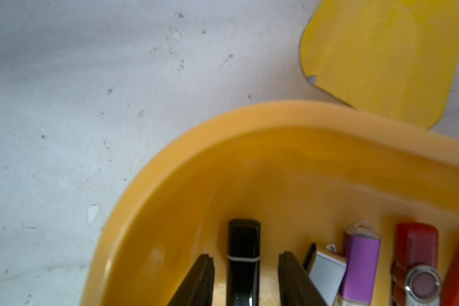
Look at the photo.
### Are my finger tips less than 0.9 in off from the usb flash drive located at x=243, y=242? Return JSON.
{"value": true}

